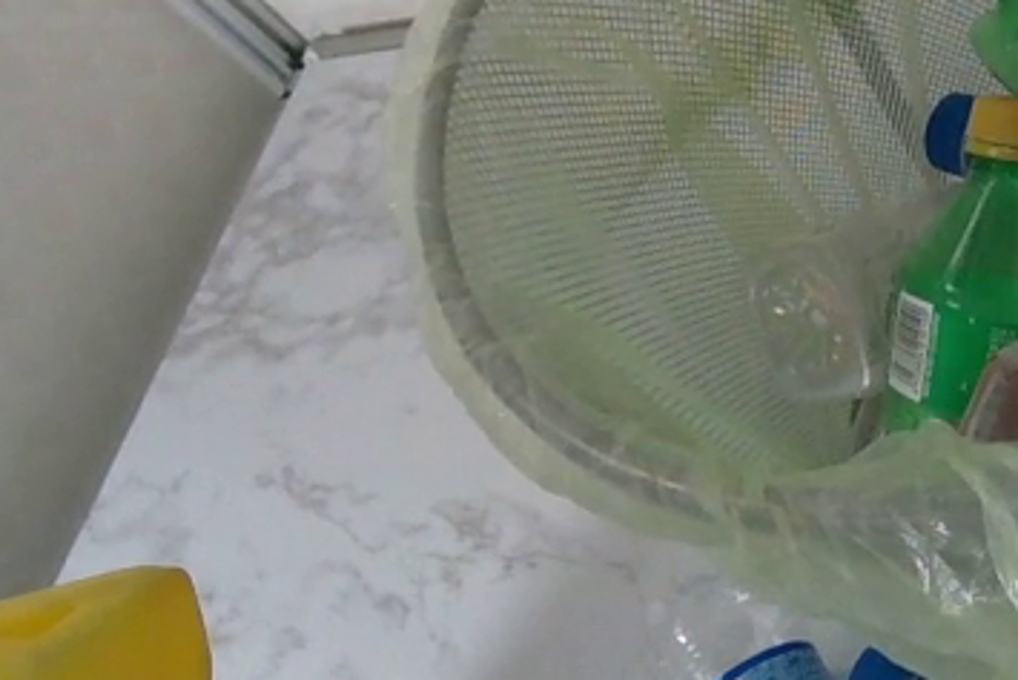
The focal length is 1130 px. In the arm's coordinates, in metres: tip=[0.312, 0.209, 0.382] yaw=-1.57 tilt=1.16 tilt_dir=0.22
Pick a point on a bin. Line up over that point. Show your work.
Bin: pixel (620, 76)
Going straight down, the gripper lands: below the image
Offset right in the image: about -0.091 m
Offset up in the image: about 0.222 m
Image right, in the arm's axes = (cos(yaw), sin(yaw)) = (cos(-1.57), sin(-1.57)) = (0.001, -1.000)
Image up, in the arm's axes = (-sin(yaw), cos(yaw)) = (1.000, 0.001)
Move = offset right * image right + offset up * image up = -0.091 * (0.001, -1.000) + 0.222 * (1.000, 0.001) = (0.222, 0.091) m
New position = tip + move = (0.312, 0.209) + (0.222, 0.091) = (0.534, 0.300) m
Distance to move = sqrt(0.222^2 + 0.091^2) = 0.240 m
Lined up before the move (within 0.02 m)? 0.240 >= 0.02, so no
